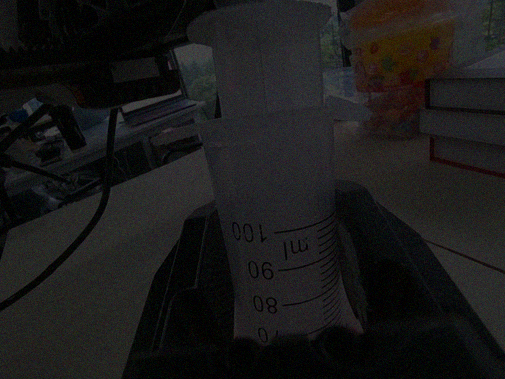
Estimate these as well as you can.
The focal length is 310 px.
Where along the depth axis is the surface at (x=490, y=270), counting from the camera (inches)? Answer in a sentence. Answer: The distance between the camera and the surface at (x=490, y=270) comes out to 8.8 inches.
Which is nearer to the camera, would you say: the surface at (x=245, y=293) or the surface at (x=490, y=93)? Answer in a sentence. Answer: Looking at the surface at (x=245, y=293) and the surface at (x=490, y=93), what sits nearer the lens is the surface at (x=245, y=293).
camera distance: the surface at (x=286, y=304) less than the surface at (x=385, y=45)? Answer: Yes.
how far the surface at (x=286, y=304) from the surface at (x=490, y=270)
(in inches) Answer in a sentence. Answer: Measured in 3D, the distance from the surface at (x=286, y=304) to the surface at (x=490, y=270) is 8.6 inches.
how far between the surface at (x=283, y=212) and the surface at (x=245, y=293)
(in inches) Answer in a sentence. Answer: A straight line from the surface at (x=283, y=212) to the surface at (x=245, y=293) would be 1.0 inches long.
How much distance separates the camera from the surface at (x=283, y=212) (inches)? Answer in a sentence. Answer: Measured from the camera, the surface at (x=283, y=212) is 2.9 inches away.
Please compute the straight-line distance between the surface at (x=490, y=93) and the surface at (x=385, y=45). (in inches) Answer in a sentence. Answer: The distance from the surface at (x=490, y=93) to the surface at (x=385, y=45) is 6.5 inches.
